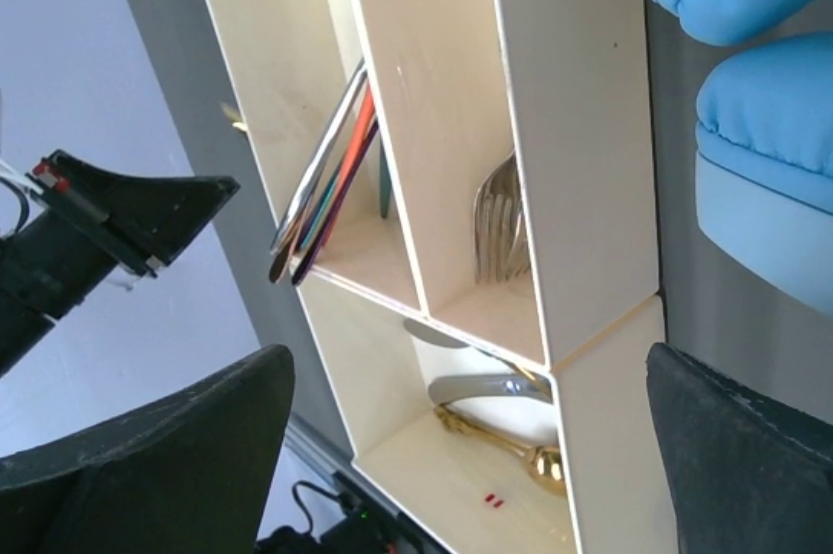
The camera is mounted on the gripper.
the shiny gold spoon located at (539, 459) L/R of the jaws: right
jaw tips to the shiny gold spoon located at (539, 459) forward along the tool axis: 63 mm
